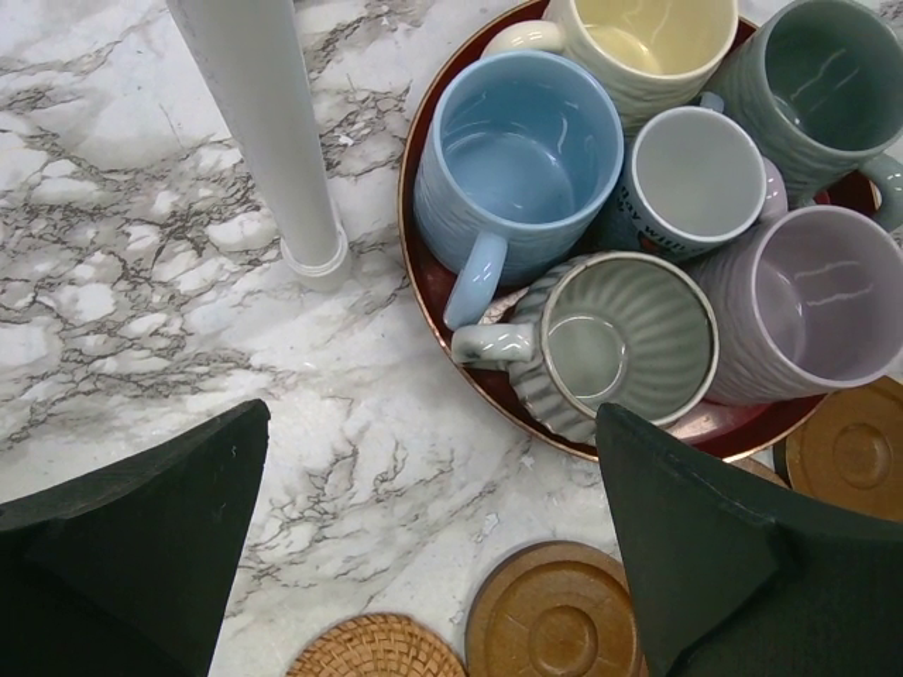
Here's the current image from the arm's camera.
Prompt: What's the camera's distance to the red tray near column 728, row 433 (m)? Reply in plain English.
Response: Somewhere near 0.332 m.

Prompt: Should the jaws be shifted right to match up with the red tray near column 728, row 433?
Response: yes

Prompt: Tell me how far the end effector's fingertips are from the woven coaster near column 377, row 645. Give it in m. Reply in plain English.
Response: Around 0.208 m, I'd say.

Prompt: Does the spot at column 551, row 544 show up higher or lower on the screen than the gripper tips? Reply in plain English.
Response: In the picture, the spot at column 551, row 544 appears lower than the gripper tips.

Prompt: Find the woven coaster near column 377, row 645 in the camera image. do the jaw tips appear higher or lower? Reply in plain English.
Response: The jaw tips are higher in the camera image.

